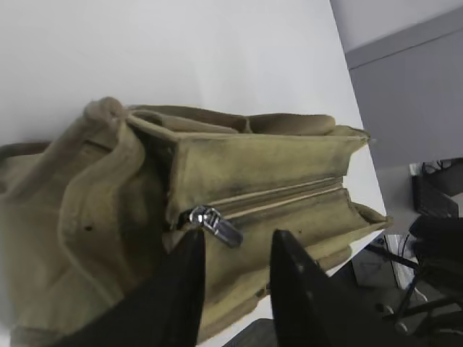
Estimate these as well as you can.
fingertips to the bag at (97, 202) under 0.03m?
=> No.
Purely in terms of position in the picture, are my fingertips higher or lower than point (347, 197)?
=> Lower.
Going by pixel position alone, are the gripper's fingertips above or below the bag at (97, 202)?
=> Below.
